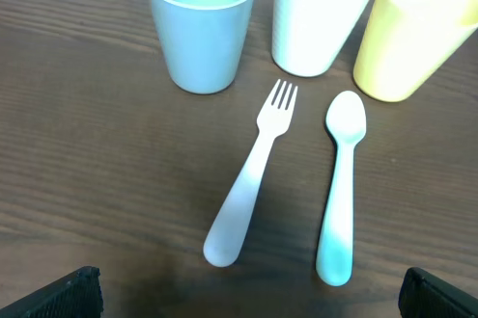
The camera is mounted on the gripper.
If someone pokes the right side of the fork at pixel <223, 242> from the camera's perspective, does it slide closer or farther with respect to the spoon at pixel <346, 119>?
farther
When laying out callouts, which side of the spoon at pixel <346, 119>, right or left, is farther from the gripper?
right
